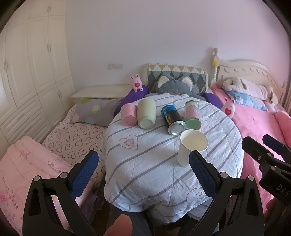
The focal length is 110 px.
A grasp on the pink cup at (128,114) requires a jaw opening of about 58mm.
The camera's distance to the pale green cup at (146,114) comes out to 387mm.
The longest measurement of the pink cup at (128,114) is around 90mm.
